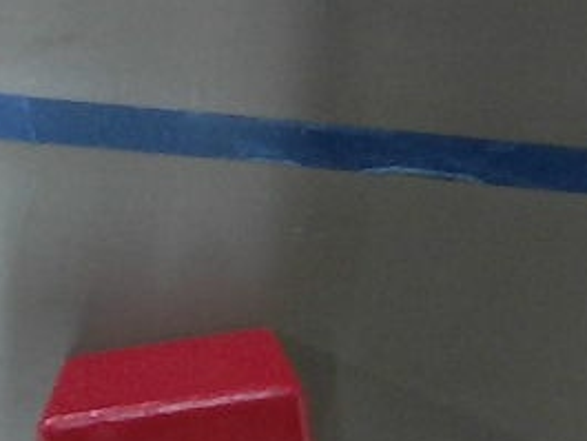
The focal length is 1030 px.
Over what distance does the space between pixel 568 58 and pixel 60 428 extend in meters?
0.133

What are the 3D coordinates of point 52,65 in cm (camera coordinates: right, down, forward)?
(-5.1, -3.3, 21.6)

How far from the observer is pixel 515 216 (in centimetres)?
23.3

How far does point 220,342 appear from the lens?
0.726ft

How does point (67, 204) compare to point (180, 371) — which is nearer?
point (180, 371)

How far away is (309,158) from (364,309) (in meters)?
0.036

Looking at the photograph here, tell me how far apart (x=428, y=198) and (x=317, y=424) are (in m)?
0.056

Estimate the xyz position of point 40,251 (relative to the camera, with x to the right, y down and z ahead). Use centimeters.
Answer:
(-5.5, 0.7, 22.0)

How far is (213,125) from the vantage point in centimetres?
22.2

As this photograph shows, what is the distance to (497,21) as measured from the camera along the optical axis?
0.228 metres

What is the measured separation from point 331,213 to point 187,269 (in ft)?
0.111

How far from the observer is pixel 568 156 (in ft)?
0.764

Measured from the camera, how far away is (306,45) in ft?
0.732

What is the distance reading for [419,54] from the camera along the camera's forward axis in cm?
22.6

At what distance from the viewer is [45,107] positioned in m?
0.217

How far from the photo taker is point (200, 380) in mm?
193

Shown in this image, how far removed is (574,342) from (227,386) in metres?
0.090

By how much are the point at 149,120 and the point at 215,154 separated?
0.053ft

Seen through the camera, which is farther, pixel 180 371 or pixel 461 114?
pixel 461 114

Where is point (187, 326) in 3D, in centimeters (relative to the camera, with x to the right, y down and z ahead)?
(-2.4, 2.4, 22.7)
